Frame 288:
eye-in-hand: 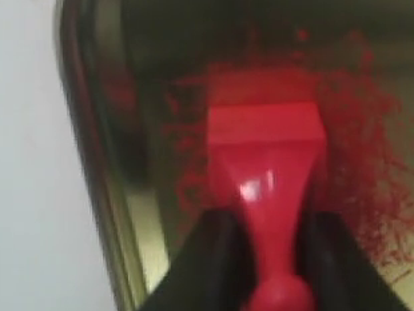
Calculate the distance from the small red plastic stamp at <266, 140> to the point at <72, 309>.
around 69 mm
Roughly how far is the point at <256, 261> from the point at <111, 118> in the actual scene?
around 48 mm
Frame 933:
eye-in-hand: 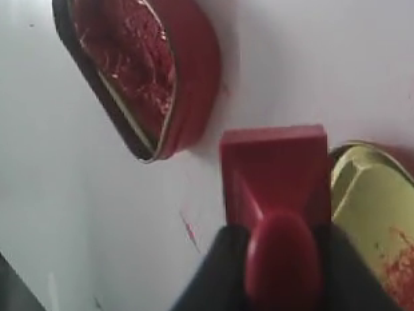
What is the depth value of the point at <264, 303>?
around 99 mm
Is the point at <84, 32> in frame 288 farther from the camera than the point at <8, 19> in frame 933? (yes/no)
no
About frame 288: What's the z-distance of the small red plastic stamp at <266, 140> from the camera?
around 113 mm
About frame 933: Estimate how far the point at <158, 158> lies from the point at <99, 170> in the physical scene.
around 143 mm
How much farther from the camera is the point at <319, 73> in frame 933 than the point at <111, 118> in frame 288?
103 mm
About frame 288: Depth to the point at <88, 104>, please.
around 135 mm
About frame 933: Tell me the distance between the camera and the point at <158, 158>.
around 330 mm
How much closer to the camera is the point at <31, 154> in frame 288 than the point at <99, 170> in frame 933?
324 mm
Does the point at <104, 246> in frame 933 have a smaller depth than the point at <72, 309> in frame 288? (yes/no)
no
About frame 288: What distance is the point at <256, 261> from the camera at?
around 105 mm
